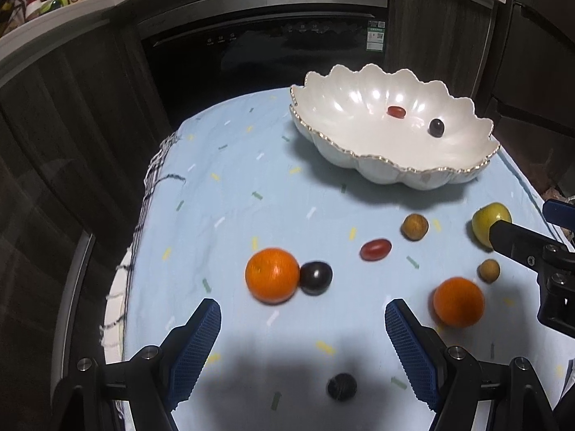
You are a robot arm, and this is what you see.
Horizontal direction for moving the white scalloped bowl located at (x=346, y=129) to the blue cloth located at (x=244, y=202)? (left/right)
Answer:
Left.
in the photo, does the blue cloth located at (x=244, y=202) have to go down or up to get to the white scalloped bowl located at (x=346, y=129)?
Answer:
Up.
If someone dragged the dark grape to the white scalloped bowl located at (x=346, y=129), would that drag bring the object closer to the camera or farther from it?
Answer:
Farther.
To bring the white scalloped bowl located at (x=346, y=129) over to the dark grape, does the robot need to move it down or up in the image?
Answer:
Down.
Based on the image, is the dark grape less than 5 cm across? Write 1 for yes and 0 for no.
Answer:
1
